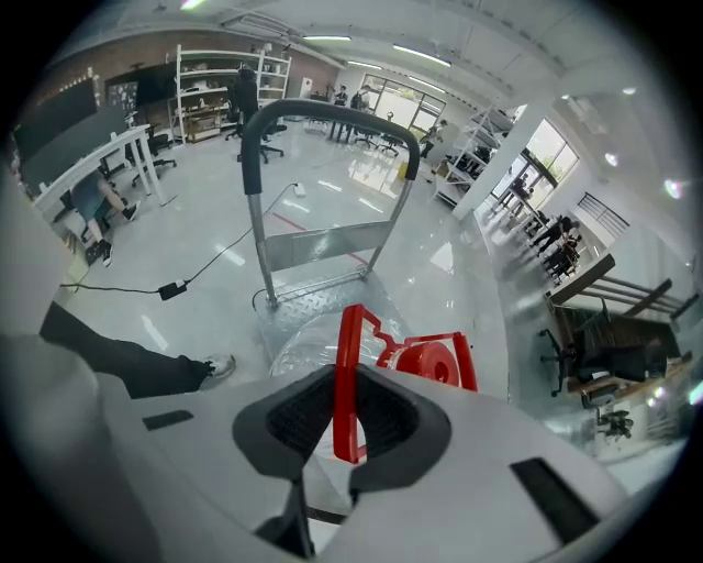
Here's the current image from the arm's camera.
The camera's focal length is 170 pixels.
> Can you measure the spot at (454, 294) to the spot at (382, 158)?
a. 11.1 ft
b. 22.4 ft
c. 45.3 ft
a. 11.1 ft
> What's the camera's distance to the spot at (226, 348)?
a. 2.2 ft
b. 1.2 ft
c. 0.6 ft
d. 0.3 ft
a. 2.2 ft
> Hey, which is nearer the camera, the spot at (460, 323) or the spot at (382, 158)?
a. the spot at (460, 323)
b. the spot at (382, 158)
a. the spot at (460, 323)
> Between the spot at (454, 294) and the spot at (427, 185), how much farther out is the latter?
a. 5.4 ft
b. 2.6 ft
a. 5.4 ft
> Which one is closer up, the spot at (219, 202) or the spot at (492, 257)?
a. the spot at (492, 257)
b. the spot at (219, 202)
b. the spot at (219, 202)
> What's the spatial distance between the spot at (492, 257) and the spot at (427, 185)?
a. 7.9 ft
b. 5.0 ft
c. 12.5 ft
d. 3.2 ft
a. 7.9 ft
